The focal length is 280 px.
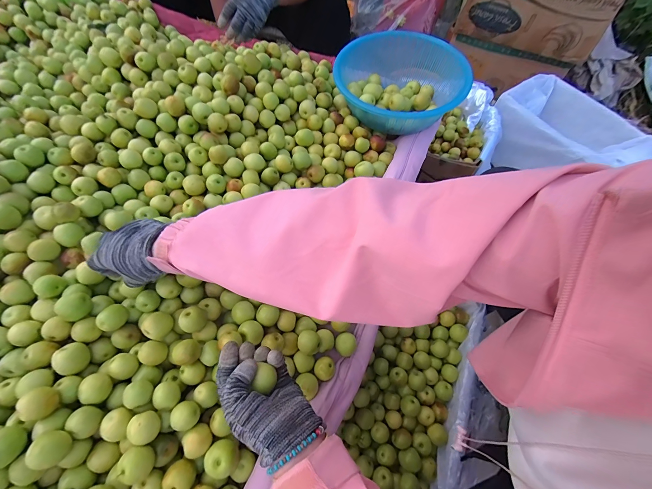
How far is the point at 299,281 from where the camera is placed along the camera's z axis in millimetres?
259

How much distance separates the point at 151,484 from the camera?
31.0 cm

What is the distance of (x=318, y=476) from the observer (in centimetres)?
22.3

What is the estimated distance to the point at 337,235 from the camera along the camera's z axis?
0.253 metres

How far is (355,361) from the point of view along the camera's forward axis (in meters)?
0.436

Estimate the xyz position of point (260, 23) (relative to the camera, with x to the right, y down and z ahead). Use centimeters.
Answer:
(-16.5, -55.8, 71.5)

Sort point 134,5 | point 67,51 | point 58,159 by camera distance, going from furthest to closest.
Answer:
point 134,5
point 67,51
point 58,159

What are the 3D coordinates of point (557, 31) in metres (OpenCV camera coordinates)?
(0.924, -0.854, 1.130)

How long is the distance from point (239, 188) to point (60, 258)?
27.0cm

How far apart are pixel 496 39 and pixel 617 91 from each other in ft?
2.258

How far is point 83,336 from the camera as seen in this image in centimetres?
35.7

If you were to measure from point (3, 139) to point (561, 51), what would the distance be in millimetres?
1819

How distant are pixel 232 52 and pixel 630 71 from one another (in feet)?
6.044

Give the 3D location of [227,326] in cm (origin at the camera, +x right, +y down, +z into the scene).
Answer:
(-14.1, 11.7, 40.3)

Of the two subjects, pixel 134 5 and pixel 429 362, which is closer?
pixel 429 362

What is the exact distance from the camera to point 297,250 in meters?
0.261

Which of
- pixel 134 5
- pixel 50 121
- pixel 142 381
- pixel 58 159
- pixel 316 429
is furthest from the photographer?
pixel 134 5

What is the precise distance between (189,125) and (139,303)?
32.9 cm

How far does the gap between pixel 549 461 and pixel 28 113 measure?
875mm

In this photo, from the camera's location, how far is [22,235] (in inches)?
15.31

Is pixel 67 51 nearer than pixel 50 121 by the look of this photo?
No

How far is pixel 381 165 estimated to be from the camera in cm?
59.1

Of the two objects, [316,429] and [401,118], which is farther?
[401,118]
